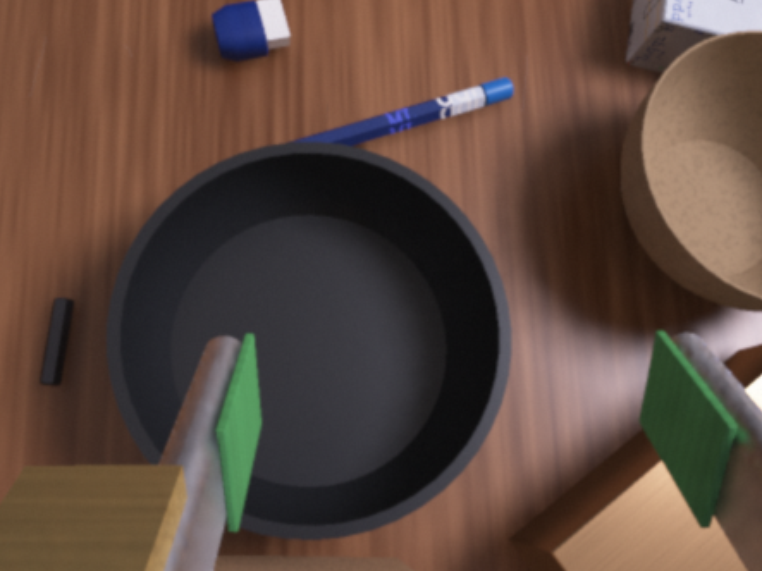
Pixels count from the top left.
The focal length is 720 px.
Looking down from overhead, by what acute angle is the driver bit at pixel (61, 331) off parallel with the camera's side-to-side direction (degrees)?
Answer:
87
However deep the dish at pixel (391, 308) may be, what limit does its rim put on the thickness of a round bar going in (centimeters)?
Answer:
12.4
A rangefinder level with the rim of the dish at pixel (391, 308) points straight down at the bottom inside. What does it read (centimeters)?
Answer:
3.4
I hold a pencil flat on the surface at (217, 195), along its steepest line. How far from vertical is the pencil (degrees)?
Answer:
9
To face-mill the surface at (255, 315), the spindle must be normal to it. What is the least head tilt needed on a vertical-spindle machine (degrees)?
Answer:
0
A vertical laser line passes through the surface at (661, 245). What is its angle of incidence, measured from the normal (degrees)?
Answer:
83
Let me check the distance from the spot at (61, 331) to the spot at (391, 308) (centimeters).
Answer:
12.1
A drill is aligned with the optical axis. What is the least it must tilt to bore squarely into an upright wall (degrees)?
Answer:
74
